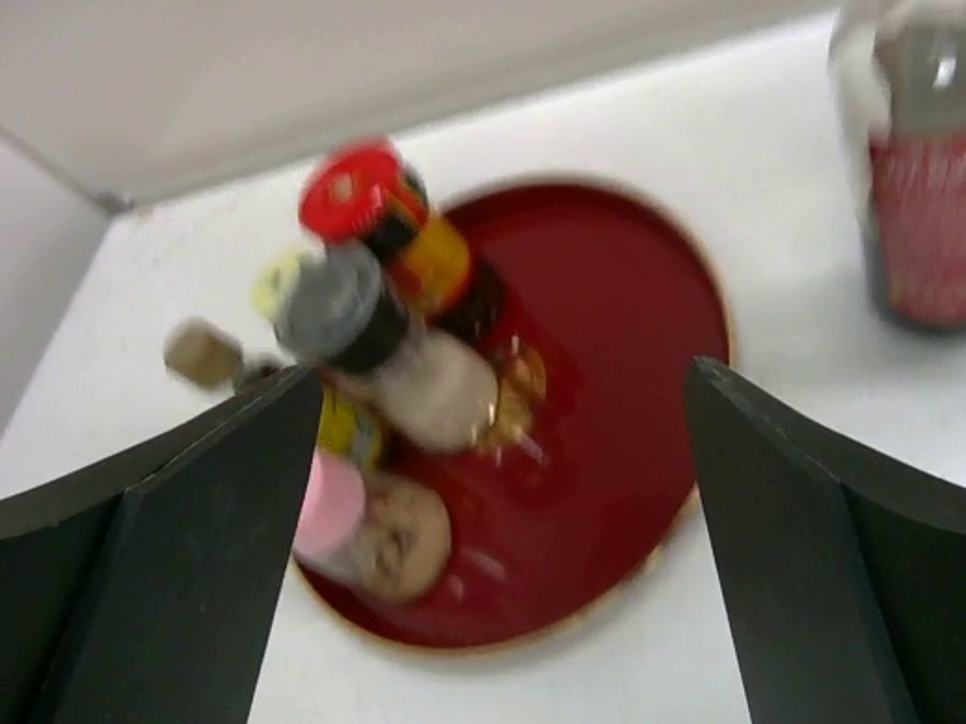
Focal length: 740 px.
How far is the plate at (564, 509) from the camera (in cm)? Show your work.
Real size: about 27.8 cm
Edge pixels: (450, 650), (638, 194)
Size in the image = sqrt((638 - 450)^2 + (650 - 194)^2) = 493 px
Depth = focal length * real size / size in the image = 740 * 27.8 / 493 = 41.7 cm
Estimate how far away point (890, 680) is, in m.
0.068
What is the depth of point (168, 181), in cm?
81.0
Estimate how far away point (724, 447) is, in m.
0.120
